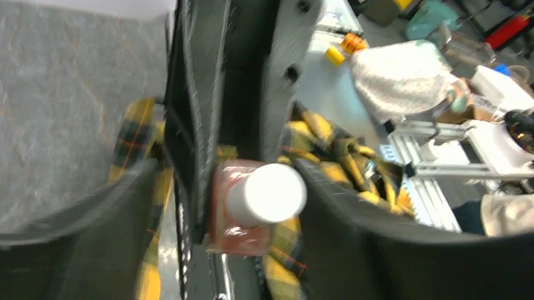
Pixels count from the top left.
- the white cap sideways correction: Right: 1.2 centimetres
- the white cap z-depth: 8.2 centimetres
